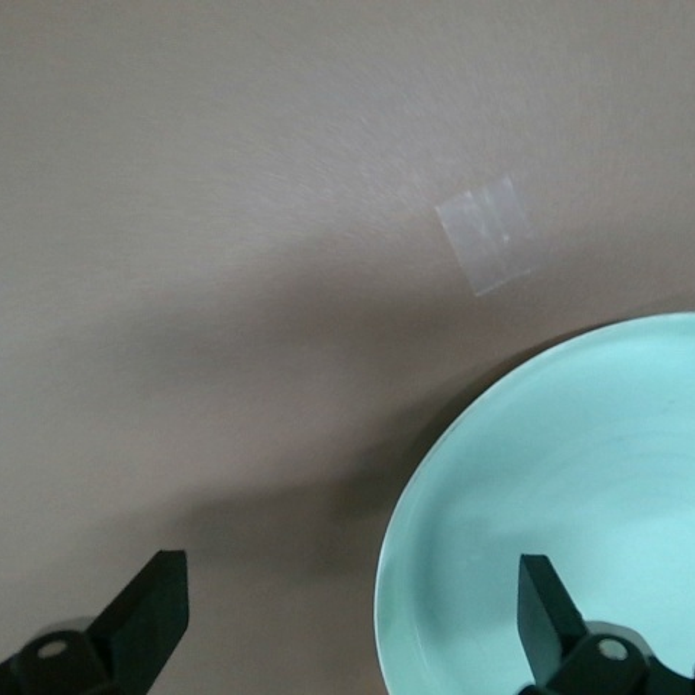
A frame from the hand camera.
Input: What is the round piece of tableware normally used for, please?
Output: It is normally used for holding or serving food.
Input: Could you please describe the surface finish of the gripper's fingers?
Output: Plain and dark, without any visible pattern
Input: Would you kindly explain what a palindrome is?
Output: A palindrome is a word or phrase that reads the same forwards and backwards.
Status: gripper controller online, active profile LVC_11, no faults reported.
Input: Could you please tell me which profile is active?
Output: The active profile is LVC_11.
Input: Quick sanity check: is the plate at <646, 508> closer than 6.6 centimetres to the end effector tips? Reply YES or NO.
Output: NO.
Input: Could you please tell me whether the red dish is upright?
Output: The dish is actually a light turquoise colour rather than red, and it appears to be upright.
